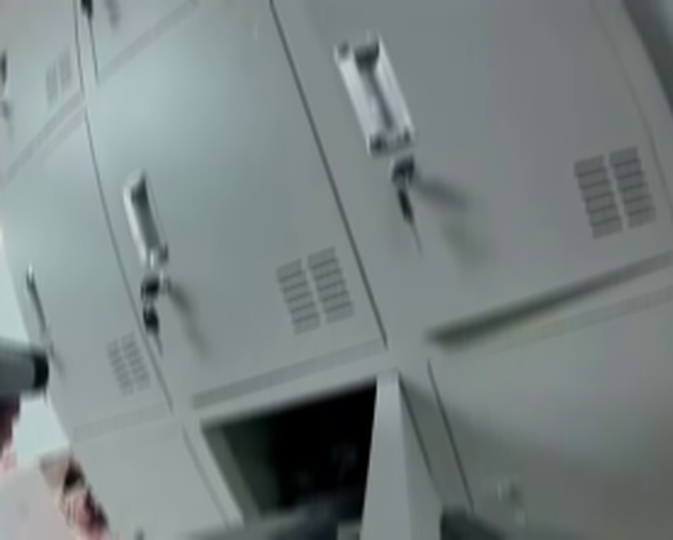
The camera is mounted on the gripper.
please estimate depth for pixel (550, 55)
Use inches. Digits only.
11.1
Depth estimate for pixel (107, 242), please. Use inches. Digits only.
17.8
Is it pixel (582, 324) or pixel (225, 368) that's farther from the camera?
pixel (225, 368)
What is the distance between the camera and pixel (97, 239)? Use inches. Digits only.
18.1
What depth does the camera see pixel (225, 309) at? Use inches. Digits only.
15.5
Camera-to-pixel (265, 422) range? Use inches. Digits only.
19.2
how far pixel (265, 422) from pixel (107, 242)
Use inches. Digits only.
12.7
